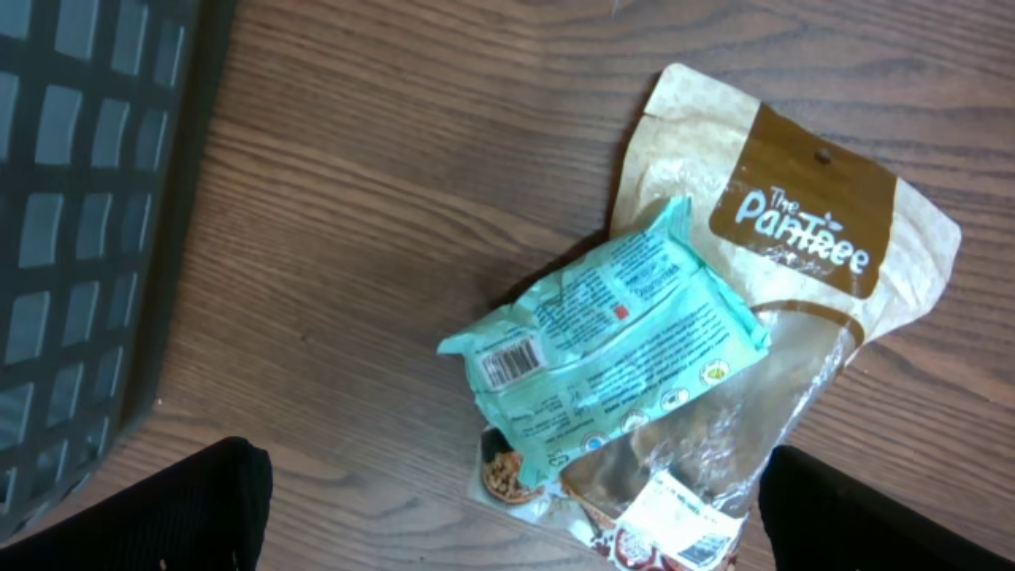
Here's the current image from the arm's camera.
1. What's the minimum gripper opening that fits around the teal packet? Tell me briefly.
About 7.4 centimetres.
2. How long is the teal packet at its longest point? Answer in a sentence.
It comes to about 11.5 centimetres.
